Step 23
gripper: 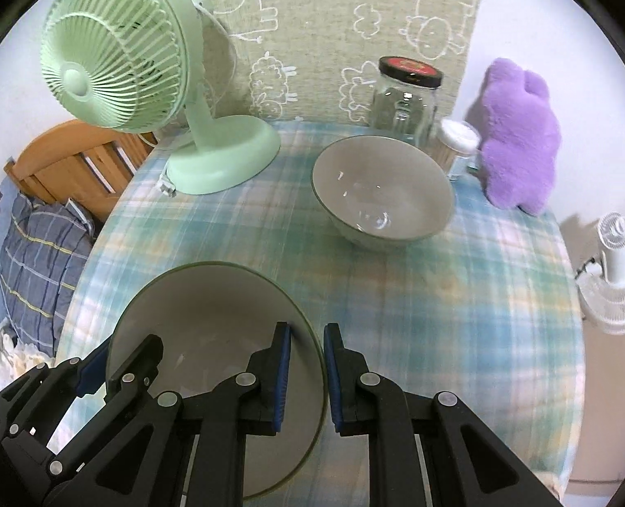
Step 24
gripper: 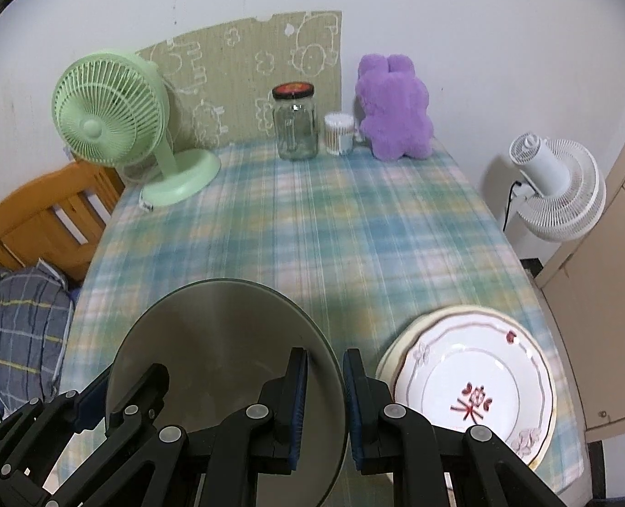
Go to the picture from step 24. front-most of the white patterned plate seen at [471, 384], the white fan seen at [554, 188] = The white patterned plate.
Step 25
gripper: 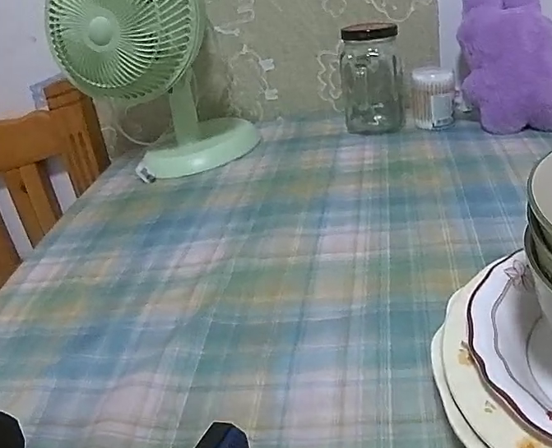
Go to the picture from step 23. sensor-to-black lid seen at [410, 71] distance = 19.0 cm.
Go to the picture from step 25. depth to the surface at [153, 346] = 36.0 cm.
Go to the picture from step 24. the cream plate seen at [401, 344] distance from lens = 24.6 cm.
